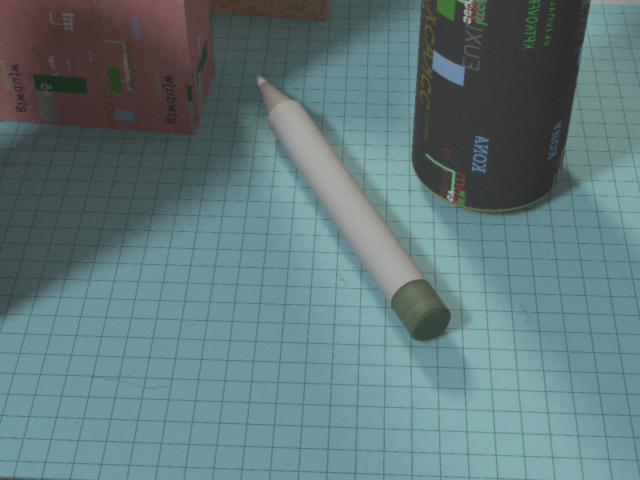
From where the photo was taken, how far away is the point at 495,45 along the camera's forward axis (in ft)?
1.273

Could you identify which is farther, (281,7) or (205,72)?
(281,7)

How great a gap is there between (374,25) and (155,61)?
11.1cm

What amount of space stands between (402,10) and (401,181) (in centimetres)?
10.7

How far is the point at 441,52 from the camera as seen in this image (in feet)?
1.317

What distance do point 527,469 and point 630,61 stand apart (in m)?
0.204

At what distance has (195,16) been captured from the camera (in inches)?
17.76

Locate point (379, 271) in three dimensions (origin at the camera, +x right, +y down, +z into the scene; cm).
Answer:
(1.9, 1.0, 40.5)

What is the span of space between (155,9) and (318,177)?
79mm

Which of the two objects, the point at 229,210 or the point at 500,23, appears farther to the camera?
the point at 229,210

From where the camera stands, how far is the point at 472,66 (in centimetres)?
39.6

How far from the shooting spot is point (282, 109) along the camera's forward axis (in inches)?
18.10

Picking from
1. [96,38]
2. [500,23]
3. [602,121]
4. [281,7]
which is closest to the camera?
[500,23]

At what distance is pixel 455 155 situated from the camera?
42.3cm

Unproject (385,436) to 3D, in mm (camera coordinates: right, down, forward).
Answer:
(19, 57, 372)

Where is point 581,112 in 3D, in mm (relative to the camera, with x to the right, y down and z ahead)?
(98, -48, 480)

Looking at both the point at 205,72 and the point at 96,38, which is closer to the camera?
the point at 96,38

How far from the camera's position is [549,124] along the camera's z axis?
1.362 feet

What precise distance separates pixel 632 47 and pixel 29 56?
0.770 feet

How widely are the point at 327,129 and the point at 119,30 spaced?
0.085 metres

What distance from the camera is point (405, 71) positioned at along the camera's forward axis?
1.636ft

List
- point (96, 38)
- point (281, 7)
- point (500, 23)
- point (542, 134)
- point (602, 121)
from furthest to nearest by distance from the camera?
point (281, 7) > point (602, 121) > point (96, 38) > point (542, 134) > point (500, 23)

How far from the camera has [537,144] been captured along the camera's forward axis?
41.8cm
